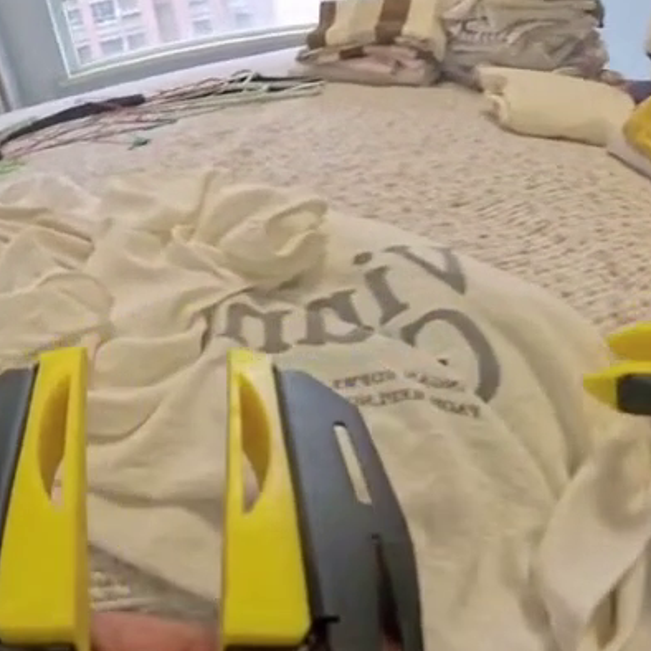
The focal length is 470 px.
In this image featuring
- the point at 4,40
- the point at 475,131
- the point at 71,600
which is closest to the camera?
the point at 71,600

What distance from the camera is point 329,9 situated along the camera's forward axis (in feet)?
3.955

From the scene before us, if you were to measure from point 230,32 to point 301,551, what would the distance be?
3.161 metres

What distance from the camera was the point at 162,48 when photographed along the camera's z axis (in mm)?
2427

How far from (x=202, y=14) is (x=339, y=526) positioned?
3.139 metres

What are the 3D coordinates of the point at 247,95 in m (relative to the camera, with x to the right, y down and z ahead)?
(-0.171, -0.594, 1.122)

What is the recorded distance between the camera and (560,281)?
0.437 meters

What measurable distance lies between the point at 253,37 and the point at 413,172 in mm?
2433

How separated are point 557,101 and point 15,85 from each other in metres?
2.641

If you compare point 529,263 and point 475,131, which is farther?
point 475,131

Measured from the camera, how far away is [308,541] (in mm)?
75

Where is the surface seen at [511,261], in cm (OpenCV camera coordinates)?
(19.0, -6.3, 46.8)

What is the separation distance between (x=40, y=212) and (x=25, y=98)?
8.020ft

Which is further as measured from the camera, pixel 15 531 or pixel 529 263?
pixel 529 263

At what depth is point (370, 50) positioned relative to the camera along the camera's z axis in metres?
1.148

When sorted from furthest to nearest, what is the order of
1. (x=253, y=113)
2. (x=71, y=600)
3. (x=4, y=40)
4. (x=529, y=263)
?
(x=4, y=40), (x=253, y=113), (x=529, y=263), (x=71, y=600)

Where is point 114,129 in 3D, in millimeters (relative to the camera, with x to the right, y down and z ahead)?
(-498, -504, 1032)

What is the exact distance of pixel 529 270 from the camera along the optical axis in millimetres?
455

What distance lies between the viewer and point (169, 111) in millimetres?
1130

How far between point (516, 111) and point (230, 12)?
2.458m

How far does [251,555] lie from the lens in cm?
7.0

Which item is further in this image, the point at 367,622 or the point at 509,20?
the point at 509,20

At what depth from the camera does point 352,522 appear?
0.080 meters
